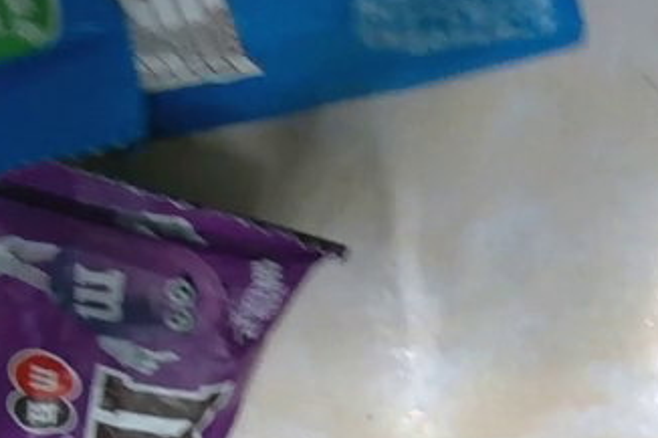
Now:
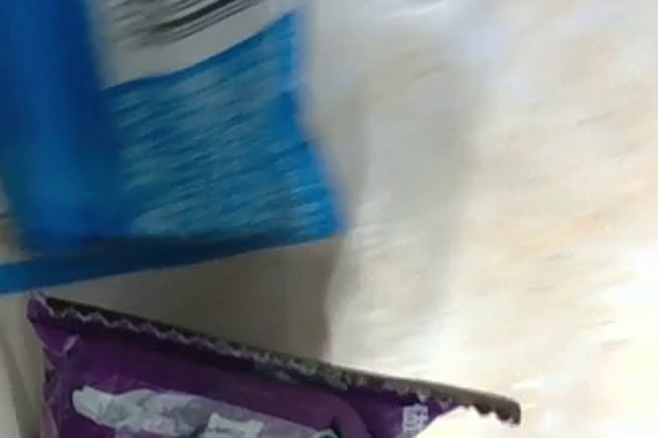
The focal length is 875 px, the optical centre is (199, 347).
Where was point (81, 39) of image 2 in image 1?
out of view
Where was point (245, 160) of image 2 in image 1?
out of view
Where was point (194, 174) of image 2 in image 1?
out of view
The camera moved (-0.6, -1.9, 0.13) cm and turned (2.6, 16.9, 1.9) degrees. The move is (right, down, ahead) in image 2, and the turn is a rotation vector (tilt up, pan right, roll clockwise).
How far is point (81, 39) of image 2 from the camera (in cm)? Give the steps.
In image 1: out of view, so can't triangulate
Estimated depth ≈ 7.8 cm
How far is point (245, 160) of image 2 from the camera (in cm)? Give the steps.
In image 1: out of view, so can't triangulate
Estimated depth ≈ 9.6 cm
